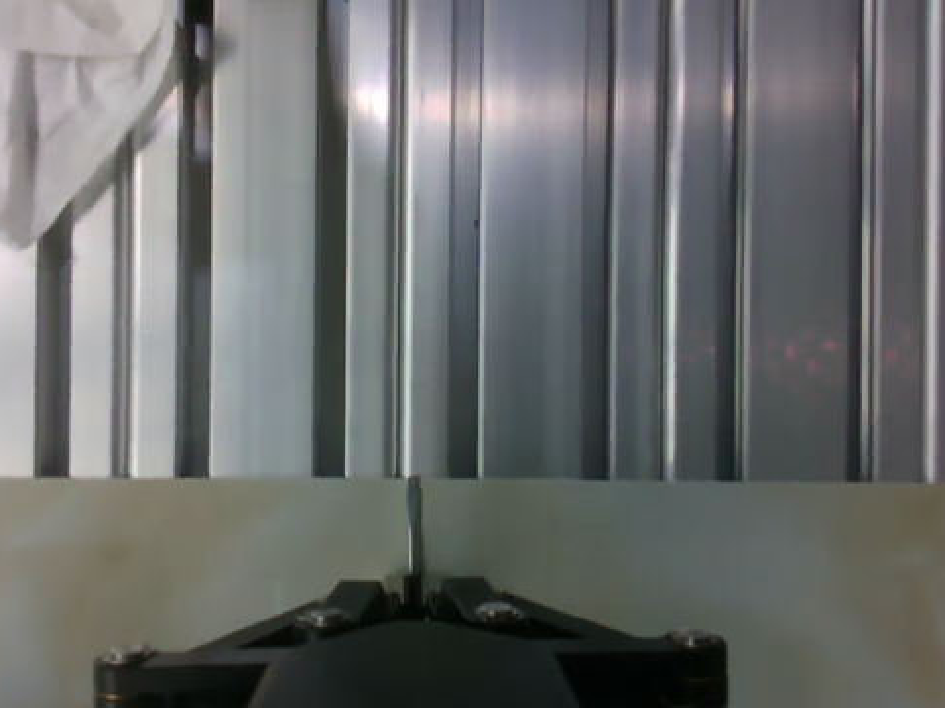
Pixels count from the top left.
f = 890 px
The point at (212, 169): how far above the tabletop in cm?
0.0
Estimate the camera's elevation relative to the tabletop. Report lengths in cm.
26.3
